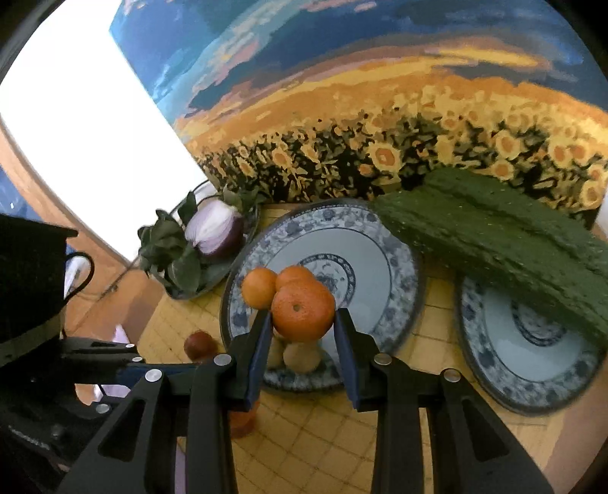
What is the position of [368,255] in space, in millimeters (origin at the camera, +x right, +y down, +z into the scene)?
(51, 0, 182)

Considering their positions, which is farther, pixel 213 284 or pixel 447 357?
pixel 213 284

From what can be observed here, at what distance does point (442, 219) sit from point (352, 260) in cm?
8.4

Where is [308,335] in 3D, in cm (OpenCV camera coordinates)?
(0.2, 3.9, 11.0)

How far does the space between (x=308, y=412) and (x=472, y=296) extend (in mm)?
134

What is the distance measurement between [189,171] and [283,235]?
0.307 meters

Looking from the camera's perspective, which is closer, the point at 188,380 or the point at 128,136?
the point at 188,380

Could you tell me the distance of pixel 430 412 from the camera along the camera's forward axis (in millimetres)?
61

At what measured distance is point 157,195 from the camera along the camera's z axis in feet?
1.375

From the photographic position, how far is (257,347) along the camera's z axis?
87 millimetres

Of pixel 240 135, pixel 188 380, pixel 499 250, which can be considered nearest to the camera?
pixel 188 380

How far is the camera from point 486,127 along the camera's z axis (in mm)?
106

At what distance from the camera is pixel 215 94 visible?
0.188m

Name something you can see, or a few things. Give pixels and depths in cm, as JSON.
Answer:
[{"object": "blue-patterned plate", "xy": [403, 289], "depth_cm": 14.6}]

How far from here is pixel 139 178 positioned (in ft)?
1.253

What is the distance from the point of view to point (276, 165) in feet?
0.798

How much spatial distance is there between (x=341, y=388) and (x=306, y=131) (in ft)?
0.663

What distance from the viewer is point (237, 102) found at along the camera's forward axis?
0.189m
